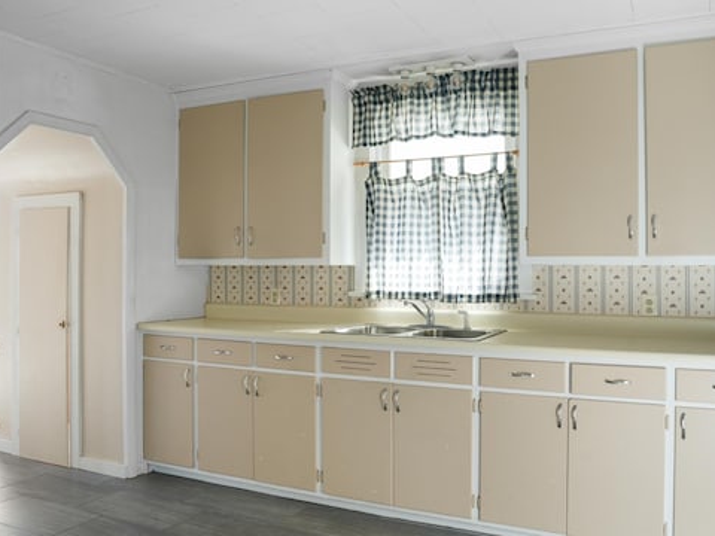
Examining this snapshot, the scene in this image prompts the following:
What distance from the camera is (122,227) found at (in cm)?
417

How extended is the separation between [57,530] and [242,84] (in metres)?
2.71

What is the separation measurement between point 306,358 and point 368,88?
1702 mm

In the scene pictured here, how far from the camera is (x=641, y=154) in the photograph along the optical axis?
10.4 feet

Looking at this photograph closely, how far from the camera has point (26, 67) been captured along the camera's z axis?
3.56 metres

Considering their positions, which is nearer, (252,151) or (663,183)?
(663,183)

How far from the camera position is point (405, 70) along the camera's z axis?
3849 millimetres

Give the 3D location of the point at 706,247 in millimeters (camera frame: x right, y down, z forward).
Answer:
(1610, -93, 3036)

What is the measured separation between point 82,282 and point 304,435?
1.85m

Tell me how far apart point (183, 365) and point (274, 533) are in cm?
122

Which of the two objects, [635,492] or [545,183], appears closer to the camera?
[635,492]

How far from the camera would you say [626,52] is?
126 inches

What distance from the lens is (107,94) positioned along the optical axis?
13.3ft

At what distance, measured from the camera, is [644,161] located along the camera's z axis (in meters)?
3.16

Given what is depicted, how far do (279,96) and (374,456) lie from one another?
2.20 m

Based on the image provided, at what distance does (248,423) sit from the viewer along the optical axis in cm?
380

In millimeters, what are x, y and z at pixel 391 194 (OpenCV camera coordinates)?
(206, -450, 4074)

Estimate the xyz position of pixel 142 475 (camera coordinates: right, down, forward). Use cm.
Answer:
(-133, 128, 417)

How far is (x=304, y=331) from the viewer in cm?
375

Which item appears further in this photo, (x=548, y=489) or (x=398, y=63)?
(x=398, y=63)

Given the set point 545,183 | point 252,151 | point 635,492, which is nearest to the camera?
point 635,492

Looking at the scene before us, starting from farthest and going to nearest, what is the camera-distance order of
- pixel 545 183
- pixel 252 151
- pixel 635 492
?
pixel 252 151 > pixel 545 183 > pixel 635 492

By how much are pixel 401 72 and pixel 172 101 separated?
1.60 metres
